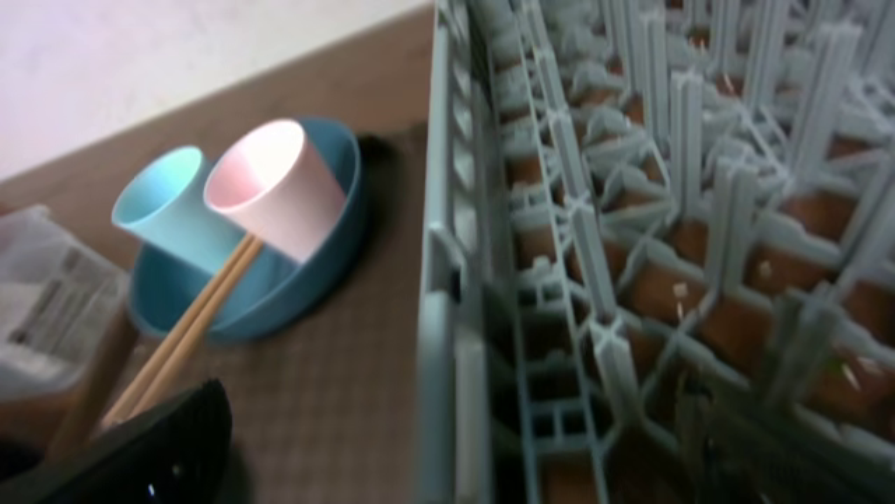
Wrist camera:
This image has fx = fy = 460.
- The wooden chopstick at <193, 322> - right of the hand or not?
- No.
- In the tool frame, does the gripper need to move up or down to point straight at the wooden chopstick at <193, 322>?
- Down.
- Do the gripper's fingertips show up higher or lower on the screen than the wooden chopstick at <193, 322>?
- Lower.
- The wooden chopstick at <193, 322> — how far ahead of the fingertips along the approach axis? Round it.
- Approx. 16 cm.
